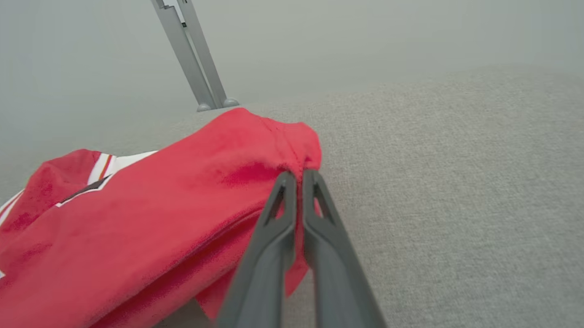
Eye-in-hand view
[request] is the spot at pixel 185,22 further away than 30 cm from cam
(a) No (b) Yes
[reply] b
